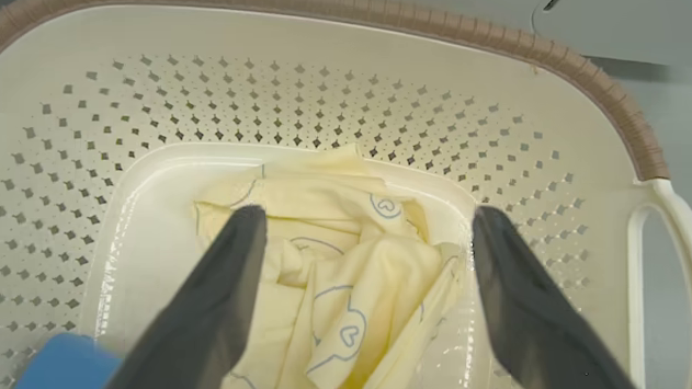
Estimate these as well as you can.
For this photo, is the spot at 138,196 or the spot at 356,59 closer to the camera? The spot at 356,59.
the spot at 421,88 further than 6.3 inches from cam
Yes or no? Yes.
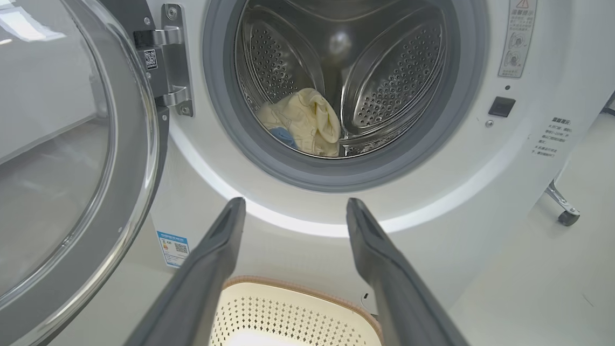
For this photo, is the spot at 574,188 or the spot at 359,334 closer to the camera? The spot at 359,334.
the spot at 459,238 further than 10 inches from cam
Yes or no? Yes.
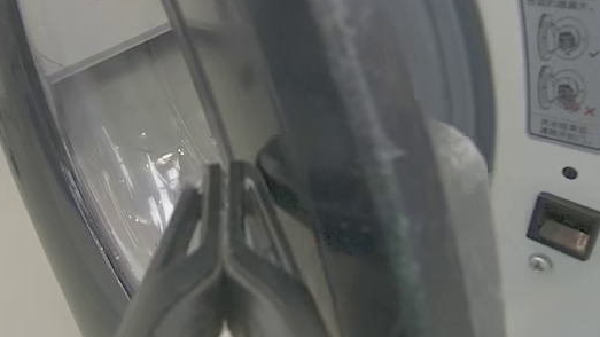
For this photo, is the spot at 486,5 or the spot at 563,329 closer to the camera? The spot at 486,5.
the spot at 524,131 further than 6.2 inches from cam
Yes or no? Yes.
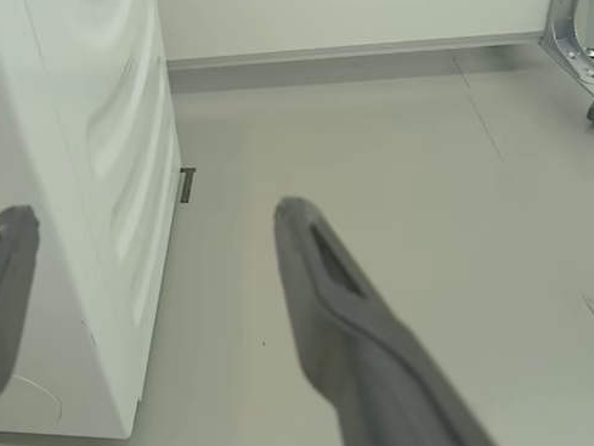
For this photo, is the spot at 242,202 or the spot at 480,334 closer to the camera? The spot at 480,334.
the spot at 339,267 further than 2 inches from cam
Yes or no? Yes.
